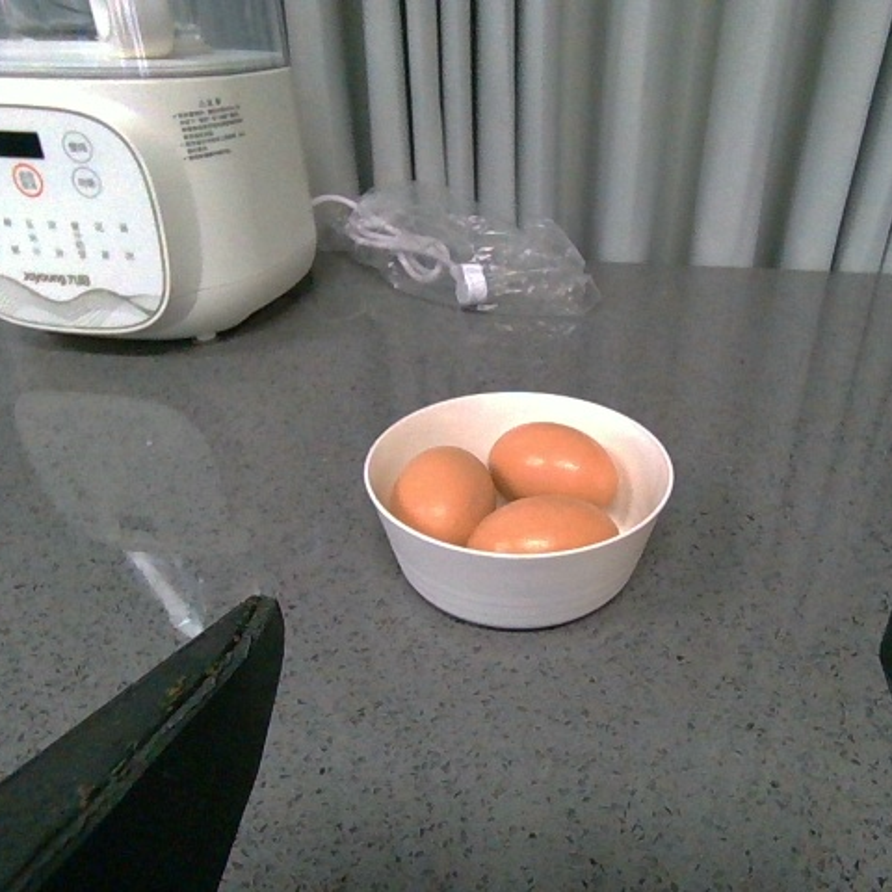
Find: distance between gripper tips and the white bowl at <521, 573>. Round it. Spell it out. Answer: Fourteen centimetres.
